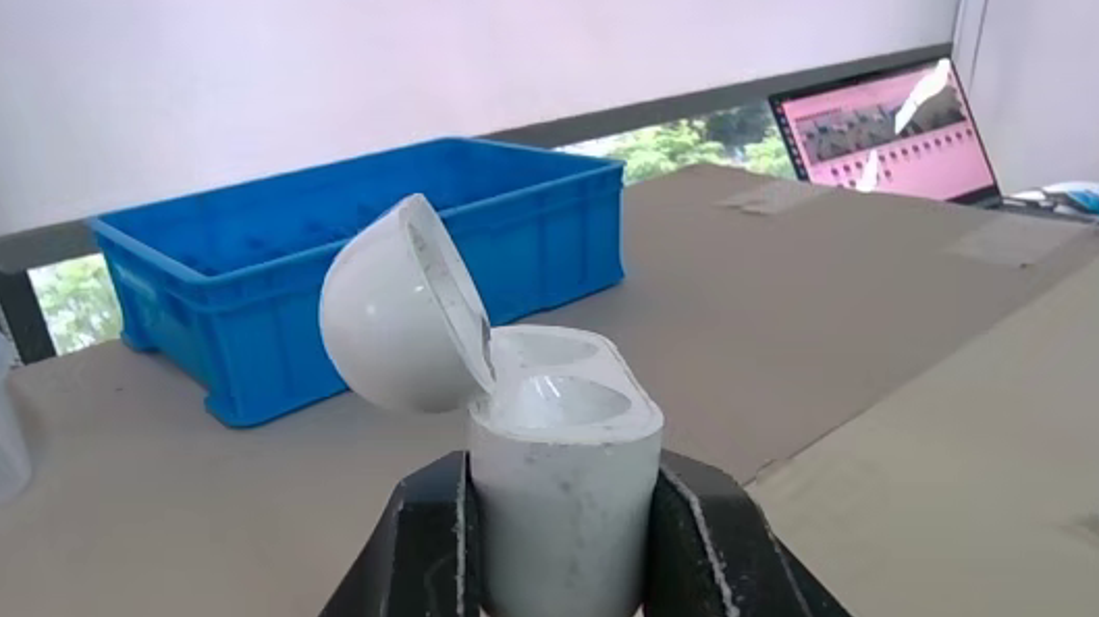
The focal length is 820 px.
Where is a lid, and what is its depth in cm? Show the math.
Position in the image: (404, 327)
Endpoints: (357, 237), (452, 408)
Apparent size = √((452 − 357)² + (408 − 237)²) = 196 px
Actual size ≈ 2.0 cm
Distance = focal length × actual size ÷ apparent size = 820 × 2.0 ÷ 196 = 8.4 cm
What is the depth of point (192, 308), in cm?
41.1
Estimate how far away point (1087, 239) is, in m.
0.55
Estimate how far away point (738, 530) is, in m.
0.07
